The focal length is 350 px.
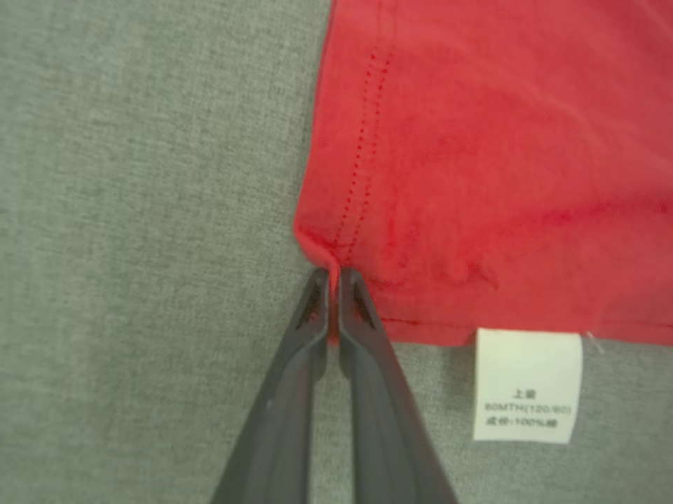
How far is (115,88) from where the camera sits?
81 mm

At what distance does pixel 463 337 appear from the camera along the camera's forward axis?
0.102 m

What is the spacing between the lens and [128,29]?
8.2 cm

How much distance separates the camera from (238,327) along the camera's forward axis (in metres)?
0.091

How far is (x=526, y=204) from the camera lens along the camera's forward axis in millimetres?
105

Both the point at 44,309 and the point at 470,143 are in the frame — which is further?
the point at 470,143

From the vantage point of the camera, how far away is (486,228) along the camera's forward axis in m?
0.103

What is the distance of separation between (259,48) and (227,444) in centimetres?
10.7

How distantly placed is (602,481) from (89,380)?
0.542ft

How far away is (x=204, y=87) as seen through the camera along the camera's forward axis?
3.37 inches

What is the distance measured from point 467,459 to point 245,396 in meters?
0.070

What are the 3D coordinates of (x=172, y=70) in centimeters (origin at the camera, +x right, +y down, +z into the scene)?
(-4.2, -4.6, 8.4)

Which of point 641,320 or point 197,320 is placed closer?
point 197,320

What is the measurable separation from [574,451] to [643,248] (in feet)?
0.233

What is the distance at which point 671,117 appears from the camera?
0.382ft

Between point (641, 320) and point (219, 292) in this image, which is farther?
point (641, 320)

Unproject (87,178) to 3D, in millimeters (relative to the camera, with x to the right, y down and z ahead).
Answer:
(-60, -18, 80)

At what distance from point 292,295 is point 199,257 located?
26 millimetres

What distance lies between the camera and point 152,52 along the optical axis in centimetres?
8.3

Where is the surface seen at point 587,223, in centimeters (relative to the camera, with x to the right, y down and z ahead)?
(8.0, -0.9, 10.9)

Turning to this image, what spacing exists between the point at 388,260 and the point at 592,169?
0.073m
